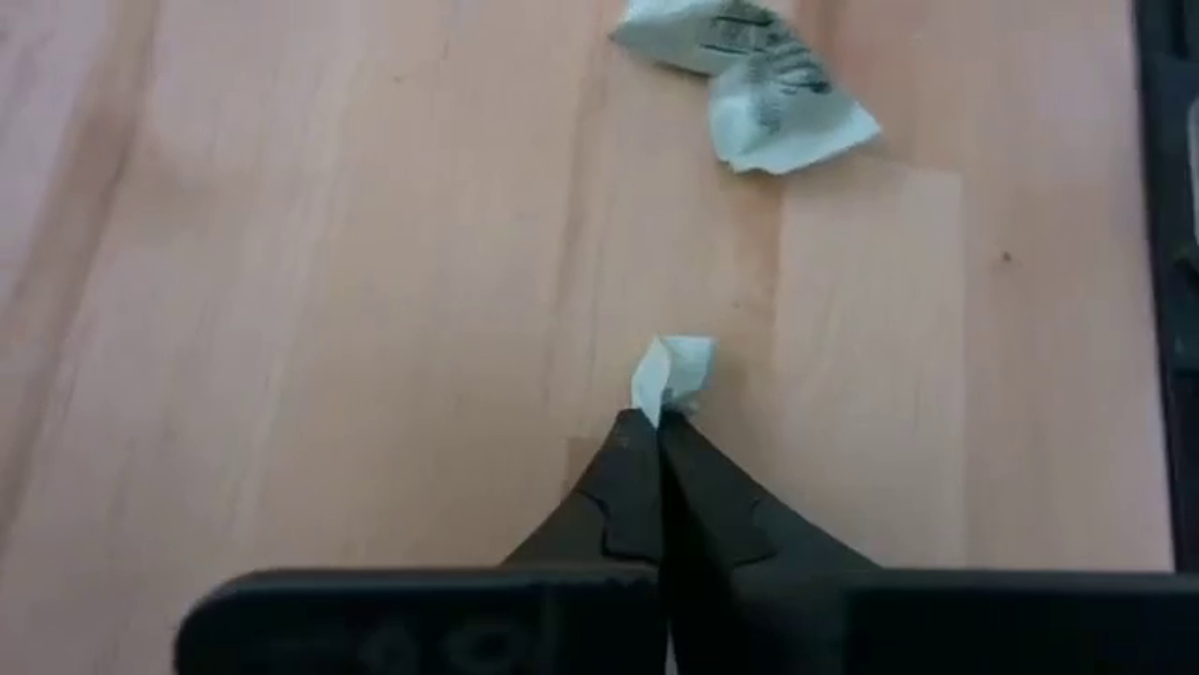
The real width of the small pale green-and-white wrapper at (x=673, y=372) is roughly one centimetre.
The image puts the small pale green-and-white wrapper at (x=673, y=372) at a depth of ten centimetres.
